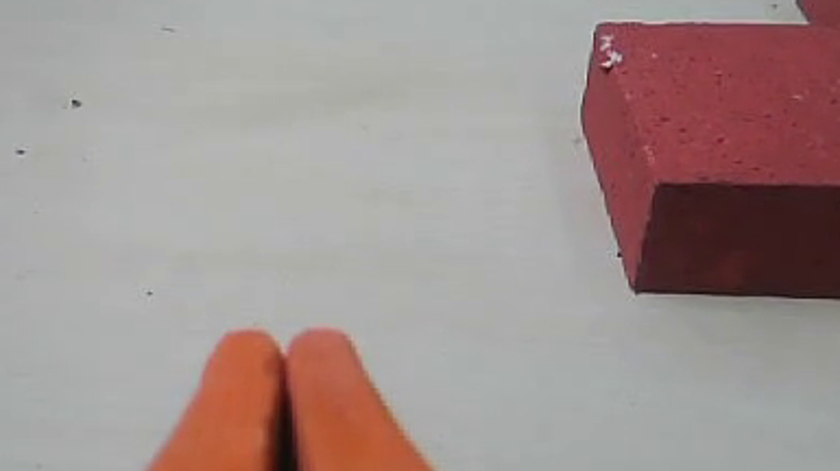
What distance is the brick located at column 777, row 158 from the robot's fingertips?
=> Close to 30.6 cm.
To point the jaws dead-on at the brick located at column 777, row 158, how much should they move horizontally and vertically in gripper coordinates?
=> The gripper should go 17.2 cm right and 6.7 cm down.
